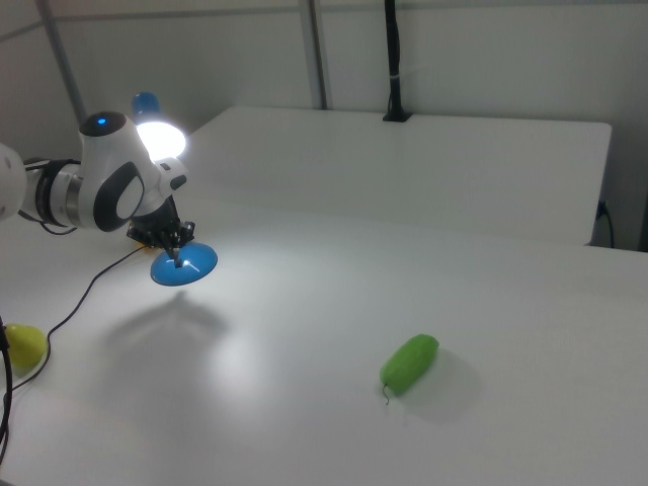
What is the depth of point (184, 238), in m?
1.142
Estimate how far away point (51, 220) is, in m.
0.929
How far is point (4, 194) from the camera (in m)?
0.684
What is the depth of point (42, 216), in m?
0.925
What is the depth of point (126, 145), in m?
0.925
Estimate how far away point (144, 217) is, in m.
1.053
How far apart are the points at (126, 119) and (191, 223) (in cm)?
26.2
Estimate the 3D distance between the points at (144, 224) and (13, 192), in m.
0.374
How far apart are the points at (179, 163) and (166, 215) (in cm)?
9.4
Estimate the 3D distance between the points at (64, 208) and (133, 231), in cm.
24.5
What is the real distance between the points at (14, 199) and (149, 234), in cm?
42.5
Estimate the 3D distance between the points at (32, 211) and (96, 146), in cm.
13.9
